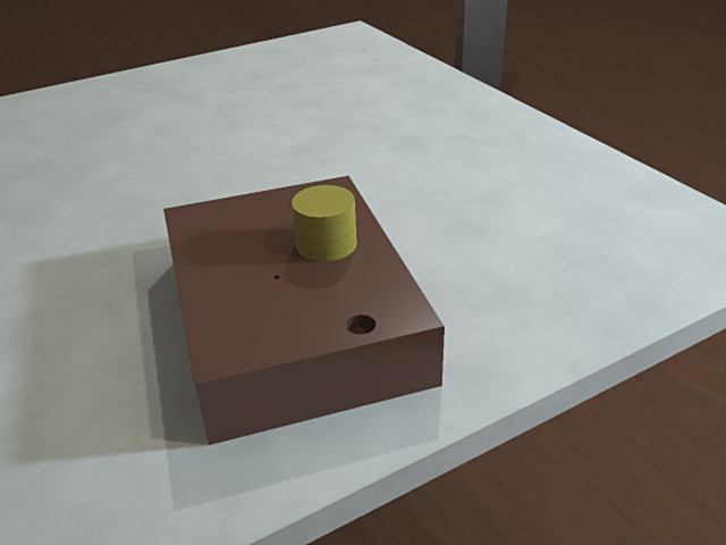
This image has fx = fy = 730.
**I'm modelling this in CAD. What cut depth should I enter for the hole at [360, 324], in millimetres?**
10mm

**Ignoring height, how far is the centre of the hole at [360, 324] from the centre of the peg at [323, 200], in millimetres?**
98mm

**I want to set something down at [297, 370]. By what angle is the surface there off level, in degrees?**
90°

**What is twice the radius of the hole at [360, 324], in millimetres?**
20mm

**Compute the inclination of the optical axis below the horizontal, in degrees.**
36°

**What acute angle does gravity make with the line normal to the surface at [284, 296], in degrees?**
0°

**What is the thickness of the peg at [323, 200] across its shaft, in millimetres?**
45mm

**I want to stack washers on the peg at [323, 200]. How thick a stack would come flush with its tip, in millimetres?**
38mm

